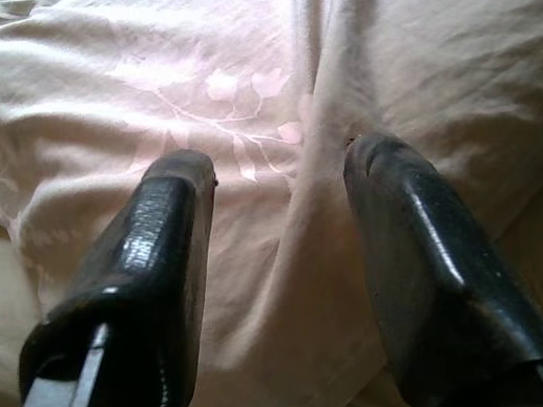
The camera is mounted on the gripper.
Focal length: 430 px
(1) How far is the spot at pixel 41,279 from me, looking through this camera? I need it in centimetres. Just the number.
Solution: 28
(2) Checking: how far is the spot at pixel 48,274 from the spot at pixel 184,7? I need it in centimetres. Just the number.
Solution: 20
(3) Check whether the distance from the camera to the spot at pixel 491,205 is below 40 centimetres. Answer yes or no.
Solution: yes
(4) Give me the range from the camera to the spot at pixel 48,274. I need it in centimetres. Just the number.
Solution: 27
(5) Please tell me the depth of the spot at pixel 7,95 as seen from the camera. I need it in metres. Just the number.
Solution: 0.28
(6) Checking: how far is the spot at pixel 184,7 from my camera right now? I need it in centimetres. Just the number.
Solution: 29
